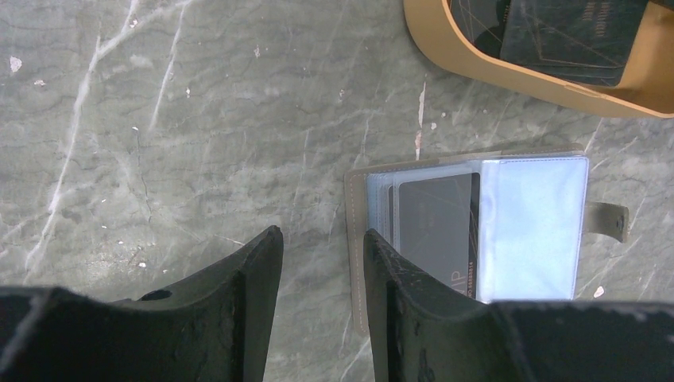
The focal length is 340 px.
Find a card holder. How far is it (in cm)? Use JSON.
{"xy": [527, 211], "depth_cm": 20.8}
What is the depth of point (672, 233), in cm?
27.9
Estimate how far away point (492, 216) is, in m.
0.21
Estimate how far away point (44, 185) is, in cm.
15.5
